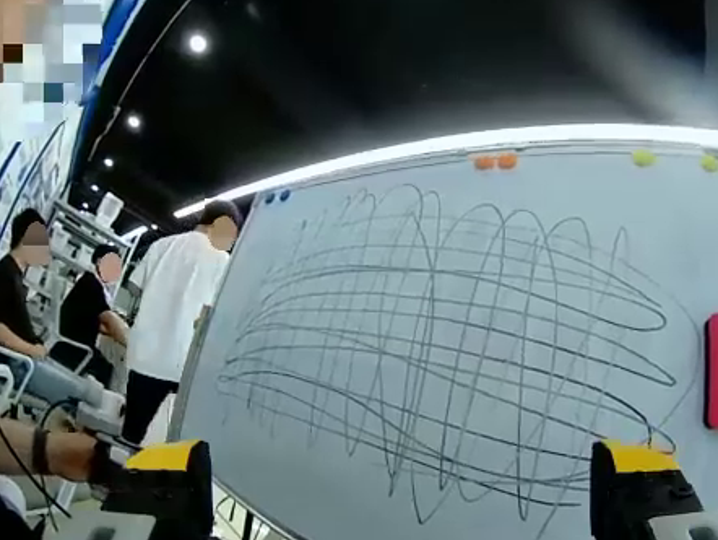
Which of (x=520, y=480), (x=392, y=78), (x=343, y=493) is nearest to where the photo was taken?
(x=520, y=480)

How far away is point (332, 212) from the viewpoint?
1.944 ft

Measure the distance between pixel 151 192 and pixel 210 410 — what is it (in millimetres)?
4735

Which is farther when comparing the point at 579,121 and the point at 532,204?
the point at 579,121

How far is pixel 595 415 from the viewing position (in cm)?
25.5

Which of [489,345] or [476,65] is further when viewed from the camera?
[476,65]

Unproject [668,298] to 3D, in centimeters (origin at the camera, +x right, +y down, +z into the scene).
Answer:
(33.4, 2.4, 25.8)

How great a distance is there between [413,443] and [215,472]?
0.346m

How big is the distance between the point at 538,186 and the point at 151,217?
18.219 feet

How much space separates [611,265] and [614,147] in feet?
0.615

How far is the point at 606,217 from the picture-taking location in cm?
33.8

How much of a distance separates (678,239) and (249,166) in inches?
141.64

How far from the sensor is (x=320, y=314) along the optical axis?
492 millimetres

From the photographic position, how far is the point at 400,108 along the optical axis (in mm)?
2325

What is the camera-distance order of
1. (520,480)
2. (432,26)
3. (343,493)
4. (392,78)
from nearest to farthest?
(520,480), (343,493), (432,26), (392,78)

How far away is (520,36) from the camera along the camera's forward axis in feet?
4.910

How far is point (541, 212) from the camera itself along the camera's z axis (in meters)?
0.390

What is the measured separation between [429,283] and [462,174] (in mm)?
182

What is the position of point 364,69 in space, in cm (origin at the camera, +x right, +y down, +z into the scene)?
(1.0, -141.7, 212.0)

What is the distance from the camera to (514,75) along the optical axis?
1753mm

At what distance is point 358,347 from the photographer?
435mm

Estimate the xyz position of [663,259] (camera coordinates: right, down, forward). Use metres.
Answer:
(0.346, -0.020, 0.277)
